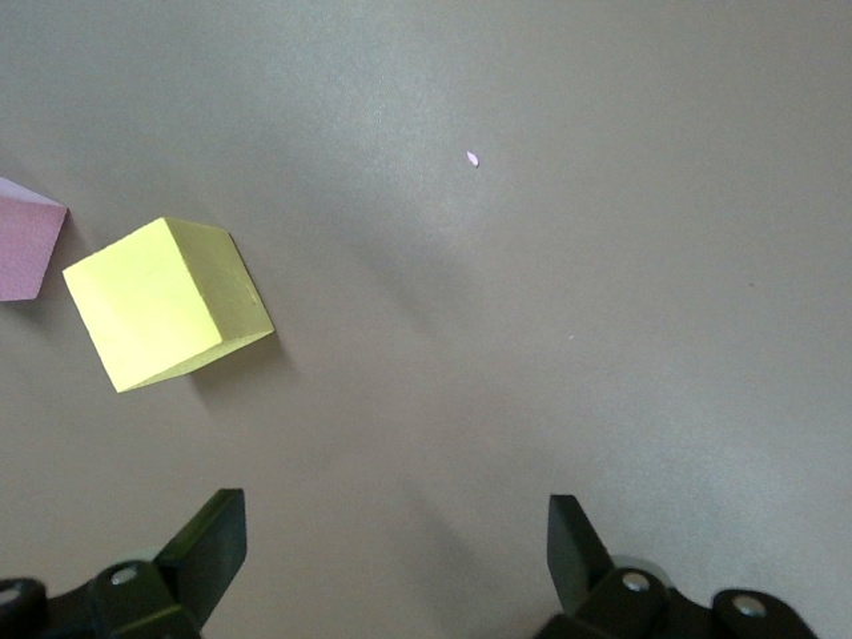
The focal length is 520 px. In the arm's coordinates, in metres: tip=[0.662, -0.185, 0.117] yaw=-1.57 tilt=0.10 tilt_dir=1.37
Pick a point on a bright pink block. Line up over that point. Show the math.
Bright pink block: at (31, 218)
Where the gripper would land: (433, 422)
Error right in the picture ≈ -0.216 m
Error up in the picture ≈ 0.116 m
Picture right, in the arm's axes = (cos(yaw), sin(yaw)) = (cos(-1.57), sin(-1.57)) = (0.001, -1.000)
Picture up, in the arm's axes = (-sin(yaw), cos(yaw)) = (1.000, 0.001)
Move = error right × picture right + error up × picture up = -0.216 × (0.001, -1.000) + 0.116 × (1.000, 0.001) = (0.116, 0.216) m
Target = tip + move = (0.662, -0.185) + (0.116, 0.216) = (0.778, 0.031) m
Distance to move = √(0.116² + 0.216²) = 0.245 m
Lined up before the move (within 0.02 m)? 0.245 ≥ 0.02, so no
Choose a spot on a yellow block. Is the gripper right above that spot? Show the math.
Yellow block: at (167, 300)
Where the gripper would land: (433, 422)
Error right in the picture ≈ -0.115 m
Error up in the picture ≈ 0.071 m
Picture right, in the arm's axes = (cos(yaw), sin(yaw)) = (cos(-1.57), sin(-1.57)) = (0.001, -1.000)
Picture up, in the arm's axes = (-sin(yaw), cos(yaw)) = (1.000, 0.001)
Move = error right × picture right + error up × picture up = -0.115 × (0.001, -1.000) + 0.071 × (1.000, 0.001) = (0.071, 0.115) m
Target = tip + move = (0.662, -0.185) + (0.071, 0.115) = (0.733, -0.070) m
Distance to move = √(0.071² + 0.115²) = 0.135 m
Lined up (within 0.02 m)? 0.135 ≥ 0.02, so no
